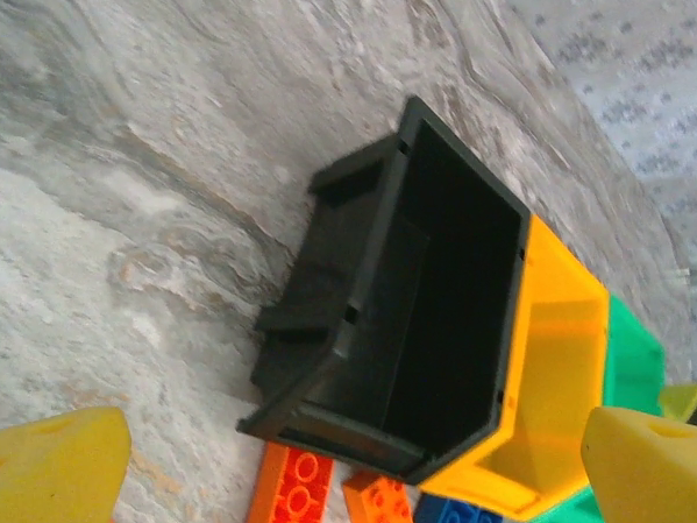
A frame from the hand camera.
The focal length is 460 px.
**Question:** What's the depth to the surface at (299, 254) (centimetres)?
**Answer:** About 26.7 cm

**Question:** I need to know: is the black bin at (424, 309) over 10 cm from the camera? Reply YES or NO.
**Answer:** YES

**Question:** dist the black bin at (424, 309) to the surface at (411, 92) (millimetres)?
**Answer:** About 172 mm

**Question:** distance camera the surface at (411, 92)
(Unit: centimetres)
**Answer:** About 36.0 cm

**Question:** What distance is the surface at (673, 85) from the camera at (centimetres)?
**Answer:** About 52.2 cm

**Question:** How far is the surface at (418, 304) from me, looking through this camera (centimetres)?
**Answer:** About 32.3 cm

